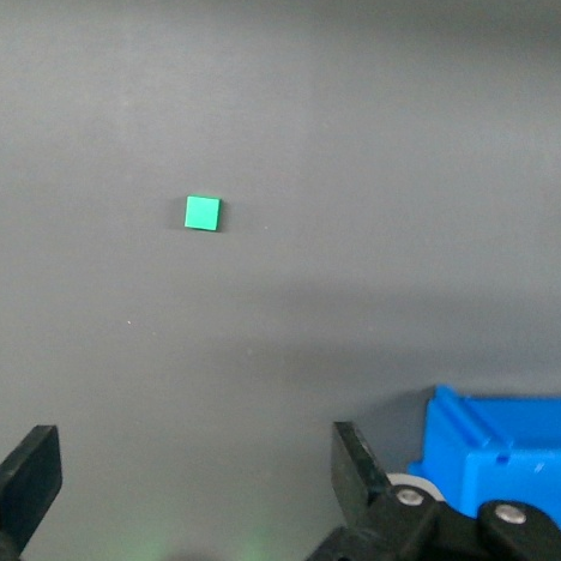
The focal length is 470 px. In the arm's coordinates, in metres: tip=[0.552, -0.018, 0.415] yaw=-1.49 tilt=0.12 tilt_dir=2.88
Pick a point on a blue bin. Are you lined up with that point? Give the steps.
Blue bin: at (517, 446)
Where the gripper would land: (232, 259)
Offset right in the image ≈ 0.292 m
Offset up in the image ≈ -0.176 m
Image right, in the arm's axes = (cos(yaw), sin(yaw)) = (cos(-1.49), sin(-1.49)) = (0.081, -0.997)
Image up, in the arm's axes = (-sin(yaw), cos(yaw)) = (0.997, 0.081)
Move = offset right × image right + offset up × image up = 0.292 × (0.081, -0.997) + (-0.176) × (0.997, 0.081) = (-0.152, -0.305) m
Target = tip + move = (0.552, -0.018) + (-0.152, -0.305) = (0.400, -0.323) m
Distance to move = √((-0.152)² + (-0.305)²) = 0.341 m
Lined up (within 0.02 m)? 0.341 ≥ 0.02, so no
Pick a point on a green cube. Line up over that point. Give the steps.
Green cube: at (201, 215)
Where the gripper would land: (232, 259)
Offset right in the image ≈ -0.031 m
Offset up in the image ≈ 0.058 m
Image right, in the arm's axes = (cos(yaw), sin(yaw)) = (cos(-1.49), sin(-1.49)) = (0.081, -0.997)
Image up, in the arm's axes = (-sin(yaw), cos(yaw)) = (0.997, 0.081)
Move = offset right × image right + offset up × image up = -0.031 × (0.081, -0.997) + 0.058 × (0.997, 0.081) = (0.055, 0.036) m
Target = tip + move = (0.552, -0.018) + (0.055, 0.036) = (0.607, 0.018) m
Distance to move = √(0.055² + 0.036²) = 0.066 m
Already lined up (within 0.02 m)? 0.066 ≥ 0.02, so no
